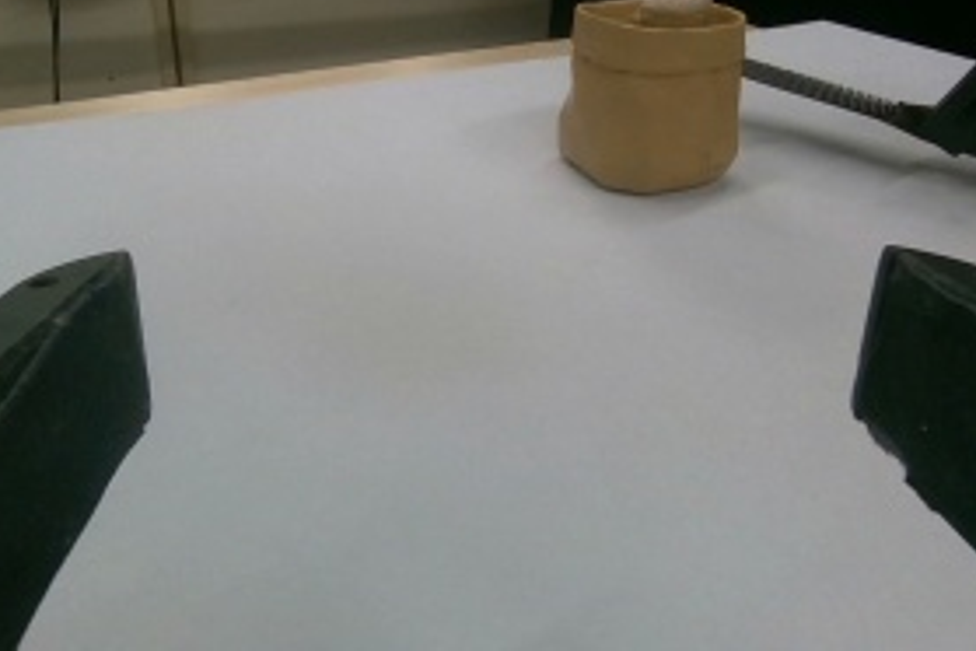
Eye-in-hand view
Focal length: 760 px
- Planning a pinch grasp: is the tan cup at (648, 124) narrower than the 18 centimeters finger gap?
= Yes
